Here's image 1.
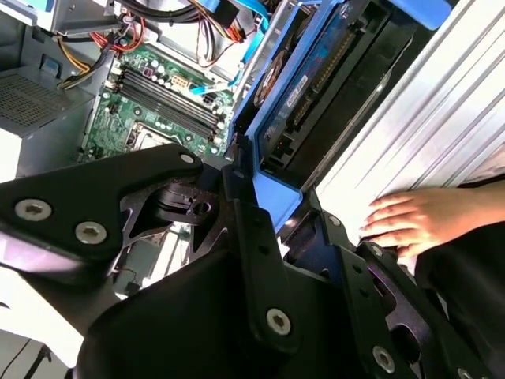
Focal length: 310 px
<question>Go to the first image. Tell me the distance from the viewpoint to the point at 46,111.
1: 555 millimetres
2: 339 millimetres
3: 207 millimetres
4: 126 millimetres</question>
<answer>2</answer>
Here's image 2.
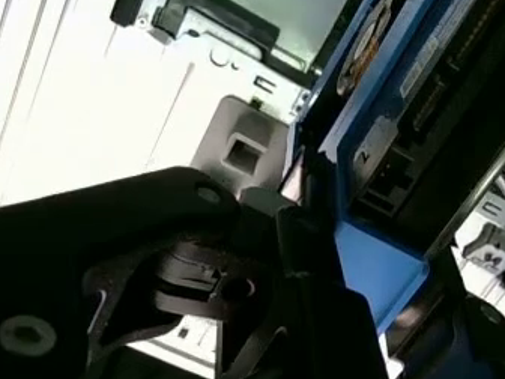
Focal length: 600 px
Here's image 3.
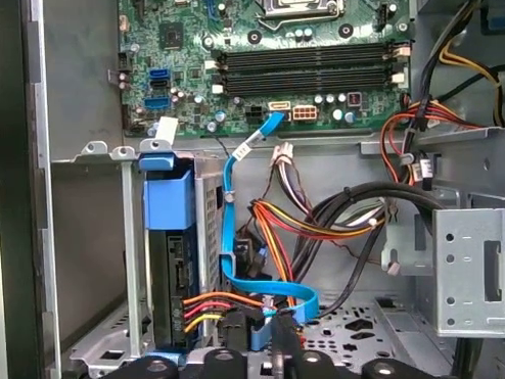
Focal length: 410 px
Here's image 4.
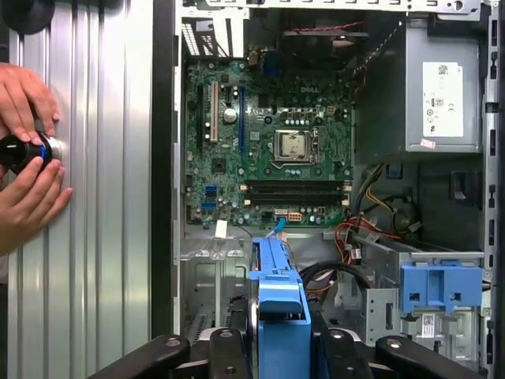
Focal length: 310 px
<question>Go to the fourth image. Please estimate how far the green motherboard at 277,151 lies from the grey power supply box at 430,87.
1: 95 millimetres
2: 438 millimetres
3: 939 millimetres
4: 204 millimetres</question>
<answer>4</answer>
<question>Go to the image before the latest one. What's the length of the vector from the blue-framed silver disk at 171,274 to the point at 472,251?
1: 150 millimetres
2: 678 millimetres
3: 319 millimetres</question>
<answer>1</answer>
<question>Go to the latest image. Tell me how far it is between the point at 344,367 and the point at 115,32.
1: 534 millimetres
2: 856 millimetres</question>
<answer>1</answer>
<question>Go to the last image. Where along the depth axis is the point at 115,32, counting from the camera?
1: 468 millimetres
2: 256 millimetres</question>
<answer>1</answer>
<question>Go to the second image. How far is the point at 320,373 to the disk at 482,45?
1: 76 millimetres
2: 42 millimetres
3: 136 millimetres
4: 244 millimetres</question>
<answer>1</answer>
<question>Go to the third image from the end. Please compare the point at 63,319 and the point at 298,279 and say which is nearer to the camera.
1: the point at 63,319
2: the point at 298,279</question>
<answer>1</answer>
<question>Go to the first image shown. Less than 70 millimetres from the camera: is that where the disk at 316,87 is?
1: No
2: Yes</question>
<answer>1</answer>
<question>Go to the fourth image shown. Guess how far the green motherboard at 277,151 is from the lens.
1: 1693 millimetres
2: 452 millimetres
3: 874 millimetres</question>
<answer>2</answer>
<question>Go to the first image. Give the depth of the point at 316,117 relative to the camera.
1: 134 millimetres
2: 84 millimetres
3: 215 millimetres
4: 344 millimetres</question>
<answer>1</answer>
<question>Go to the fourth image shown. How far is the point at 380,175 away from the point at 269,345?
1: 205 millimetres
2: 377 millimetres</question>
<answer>2</answer>
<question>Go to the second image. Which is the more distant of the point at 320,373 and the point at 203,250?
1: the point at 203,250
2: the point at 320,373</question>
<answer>1</answer>
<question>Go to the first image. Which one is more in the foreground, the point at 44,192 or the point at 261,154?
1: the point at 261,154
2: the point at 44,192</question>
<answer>2</answer>
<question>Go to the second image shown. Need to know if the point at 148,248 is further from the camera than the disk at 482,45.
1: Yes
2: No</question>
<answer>2</answer>
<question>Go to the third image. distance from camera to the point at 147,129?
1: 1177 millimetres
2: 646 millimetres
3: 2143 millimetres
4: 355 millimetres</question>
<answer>4</answer>
